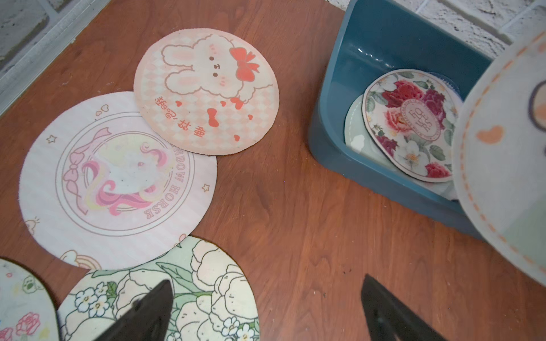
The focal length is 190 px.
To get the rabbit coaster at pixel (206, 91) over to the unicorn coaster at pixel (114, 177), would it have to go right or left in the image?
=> left
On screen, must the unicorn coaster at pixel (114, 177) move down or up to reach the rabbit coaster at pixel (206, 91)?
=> up
